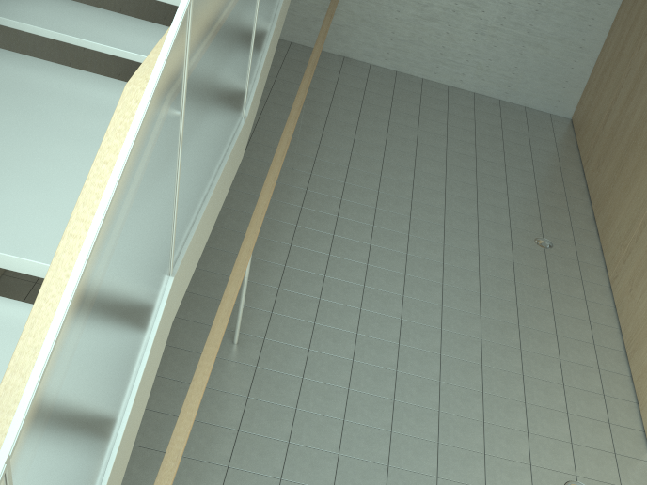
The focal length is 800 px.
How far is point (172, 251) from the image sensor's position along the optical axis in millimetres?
3186

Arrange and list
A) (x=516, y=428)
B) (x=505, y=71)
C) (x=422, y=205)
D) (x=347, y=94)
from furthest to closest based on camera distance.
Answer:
(x=505, y=71)
(x=347, y=94)
(x=422, y=205)
(x=516, y=428)

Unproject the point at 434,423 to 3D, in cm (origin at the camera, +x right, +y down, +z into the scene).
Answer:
(76, 118, 532)

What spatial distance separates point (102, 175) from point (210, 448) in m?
2.55

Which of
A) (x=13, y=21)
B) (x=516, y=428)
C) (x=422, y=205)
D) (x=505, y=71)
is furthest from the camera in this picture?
(x=505, y=71)

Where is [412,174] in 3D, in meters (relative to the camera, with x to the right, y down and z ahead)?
(0.87, -0.63, 8.41)

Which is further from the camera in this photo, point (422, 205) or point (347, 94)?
point (347, 94)

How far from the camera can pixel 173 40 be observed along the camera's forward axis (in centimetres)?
258

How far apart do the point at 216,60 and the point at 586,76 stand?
7.88m

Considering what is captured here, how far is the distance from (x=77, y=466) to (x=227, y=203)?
500 centimetres

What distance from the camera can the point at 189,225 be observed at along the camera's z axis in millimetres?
3487

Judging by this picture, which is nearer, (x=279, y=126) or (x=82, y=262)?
(x=82, y=262)

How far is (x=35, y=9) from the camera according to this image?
4.93m

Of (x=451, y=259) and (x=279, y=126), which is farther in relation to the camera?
(x=279, y=126)

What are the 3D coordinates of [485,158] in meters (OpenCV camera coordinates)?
(1.72, -0.84, 9.11)

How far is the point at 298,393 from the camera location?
5292 mm

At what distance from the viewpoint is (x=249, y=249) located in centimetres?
502

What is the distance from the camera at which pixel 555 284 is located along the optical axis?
23.7ft

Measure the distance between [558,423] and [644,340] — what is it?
1174 millimetres

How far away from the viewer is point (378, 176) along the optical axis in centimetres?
821

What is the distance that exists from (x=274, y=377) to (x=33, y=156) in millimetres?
2153

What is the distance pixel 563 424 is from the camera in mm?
5593

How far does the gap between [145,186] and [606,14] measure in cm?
866
